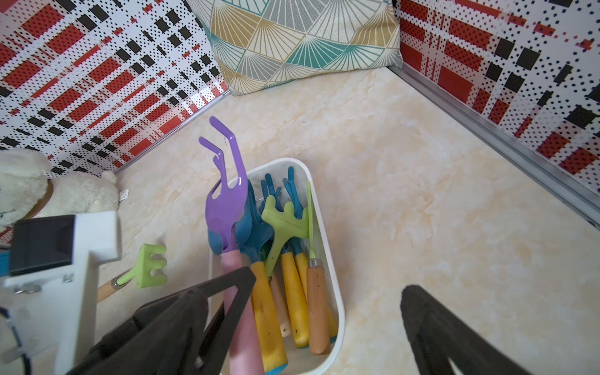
Input: How much further along its pointing direction must the tool tip go to reach the level of the wooden handle at [315, 272]? Answer in cm. No need to be exact. Leave out the unit.
Output: 12
Input: wrist view, how much up or down to line the jaws with the white plastic storage box at [303, 362]? Answer in cm. No need to be exact. Leave out the unit. Count up as positive.
Output: -16
Input: What's the remaining forward stroke to the white plastic storage box at [303, 362]? Answer in cm. No need to be exact. Leave out the unit.
Output: 5
